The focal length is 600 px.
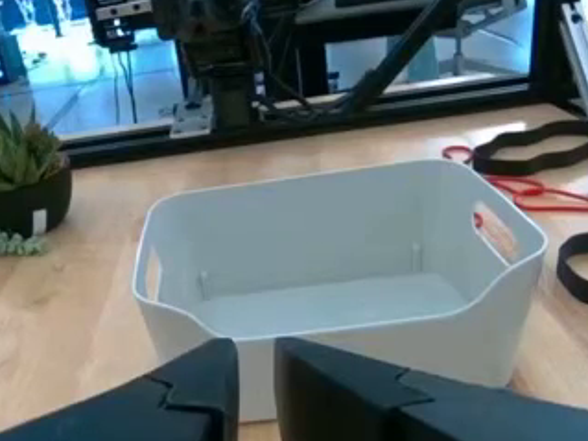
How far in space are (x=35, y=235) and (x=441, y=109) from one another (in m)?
0.484

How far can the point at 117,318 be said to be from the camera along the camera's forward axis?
0.409 meters

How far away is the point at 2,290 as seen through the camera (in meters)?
0.458

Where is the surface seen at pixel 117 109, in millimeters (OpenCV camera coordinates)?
(-993, -623, 3279)

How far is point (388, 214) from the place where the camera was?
0.407 m

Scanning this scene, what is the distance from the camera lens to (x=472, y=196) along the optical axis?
36.6 cm

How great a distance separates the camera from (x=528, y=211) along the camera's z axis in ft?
1.655

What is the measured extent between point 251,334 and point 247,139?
0.394 meters

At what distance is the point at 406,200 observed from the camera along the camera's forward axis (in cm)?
40.5

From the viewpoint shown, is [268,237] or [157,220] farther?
[268,237]

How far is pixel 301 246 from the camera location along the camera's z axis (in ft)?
1.342

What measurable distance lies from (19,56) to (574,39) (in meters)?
4.340

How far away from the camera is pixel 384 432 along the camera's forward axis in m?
0.067

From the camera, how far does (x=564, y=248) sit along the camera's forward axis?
43.0 centimetres

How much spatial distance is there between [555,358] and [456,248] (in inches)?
3.32

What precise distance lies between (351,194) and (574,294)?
0.479ft

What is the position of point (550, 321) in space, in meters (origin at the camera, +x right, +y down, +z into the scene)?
(0.146, 0.060, 0.372)

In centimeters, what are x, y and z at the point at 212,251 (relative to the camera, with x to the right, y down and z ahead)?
(-5.6, 2.1, 40.2)

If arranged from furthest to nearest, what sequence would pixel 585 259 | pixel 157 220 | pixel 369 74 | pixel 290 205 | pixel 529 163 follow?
pixel 369 74, pixel 529 163, pixel 585 259, pixel 290 205, pixel 157 220

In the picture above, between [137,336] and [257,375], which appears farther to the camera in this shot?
[137,336]

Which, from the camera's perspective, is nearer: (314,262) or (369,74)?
(314,262)

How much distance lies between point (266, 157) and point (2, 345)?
37.6cm

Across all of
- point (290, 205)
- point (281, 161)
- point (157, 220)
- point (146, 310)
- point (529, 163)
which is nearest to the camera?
point (146, 310)
